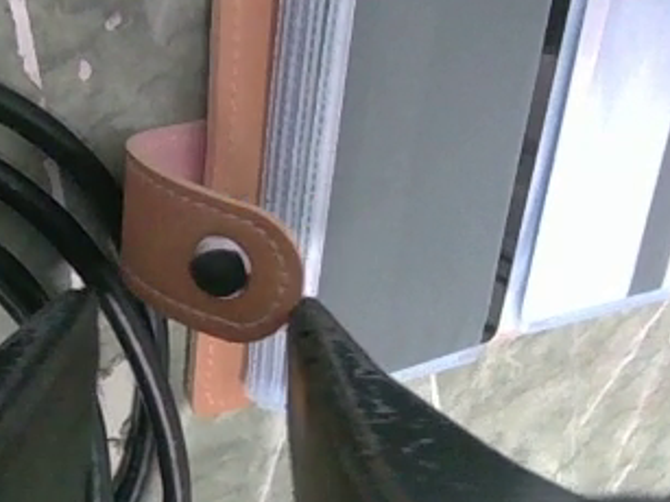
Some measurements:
Give me the depth of the surface at 221,25.
=> 0.155 metres
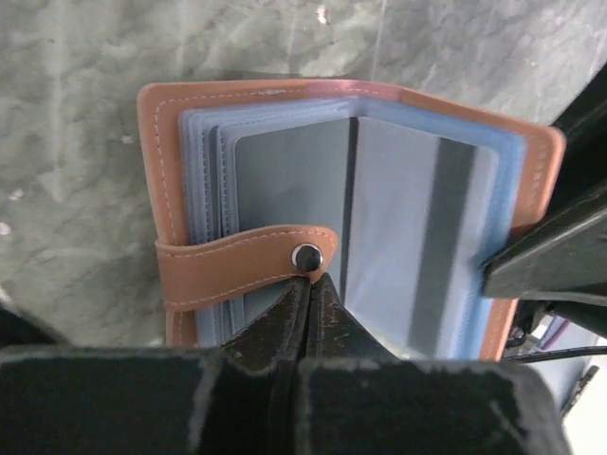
Give me the depth of the surface at 515,169.
=> 0.113 metres
